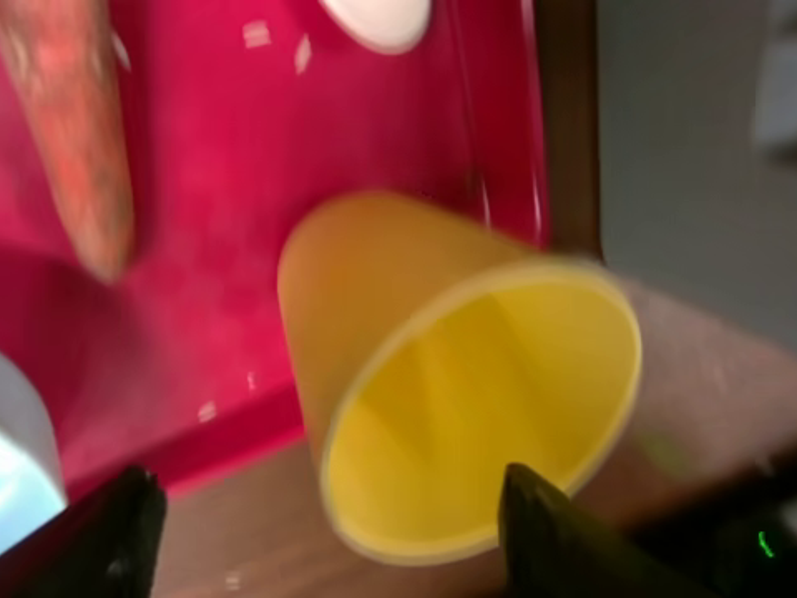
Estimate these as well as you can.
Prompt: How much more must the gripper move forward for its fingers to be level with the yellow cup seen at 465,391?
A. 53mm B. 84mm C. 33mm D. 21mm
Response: A. 53mm

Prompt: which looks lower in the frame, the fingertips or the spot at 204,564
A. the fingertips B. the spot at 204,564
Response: B. the spot at 204,564

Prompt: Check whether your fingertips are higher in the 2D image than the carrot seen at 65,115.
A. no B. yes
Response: A. no

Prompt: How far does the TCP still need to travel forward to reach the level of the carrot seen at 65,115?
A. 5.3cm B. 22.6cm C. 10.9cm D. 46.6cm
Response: A. 5.3cm

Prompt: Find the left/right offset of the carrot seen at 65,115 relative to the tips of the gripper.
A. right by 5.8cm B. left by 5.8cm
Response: B. left by 5.8cm

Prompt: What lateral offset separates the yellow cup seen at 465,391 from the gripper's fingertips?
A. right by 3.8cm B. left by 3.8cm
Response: A. right by 3.8cm

